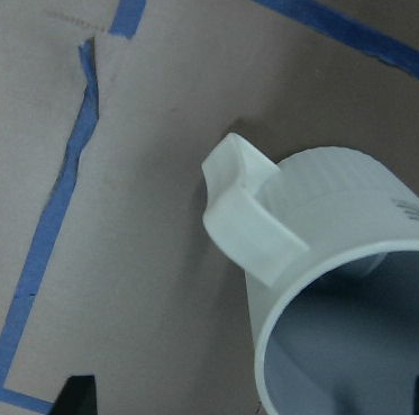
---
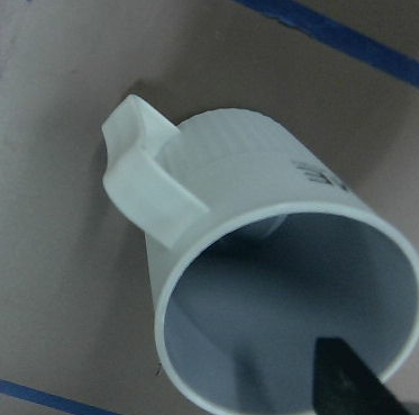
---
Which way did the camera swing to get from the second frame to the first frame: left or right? left
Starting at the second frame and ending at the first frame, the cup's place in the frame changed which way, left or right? right
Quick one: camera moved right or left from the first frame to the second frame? right
